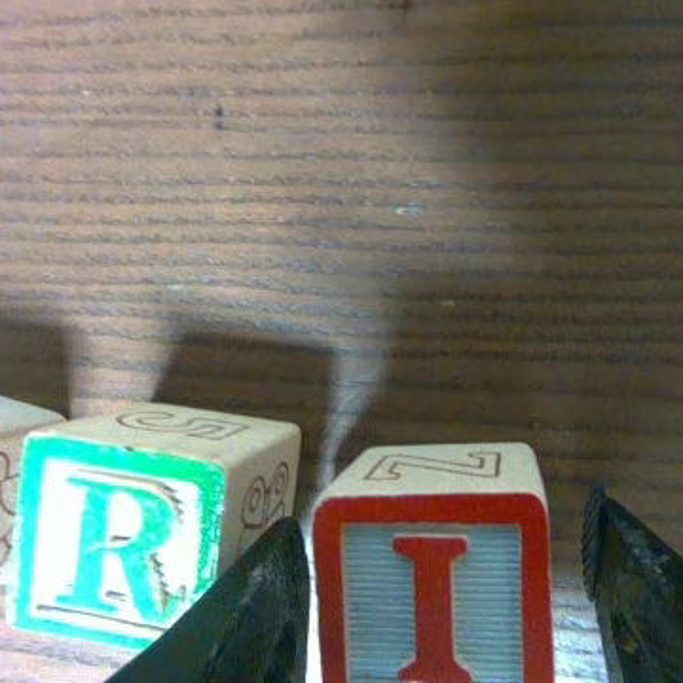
Input: When pixel columns are numbered from the right, which object has the smaller column index, the block near [429, 513] or the cube near [160, 482]?
A: the block B: the cube
Output: A
Input: Suppose wrapping paper unrolled sideways across the frame reached the cube near [160, 482] first and the block near [429, 513] second. Which edge, right or left, did it start at?
A: left B: right
Output: A
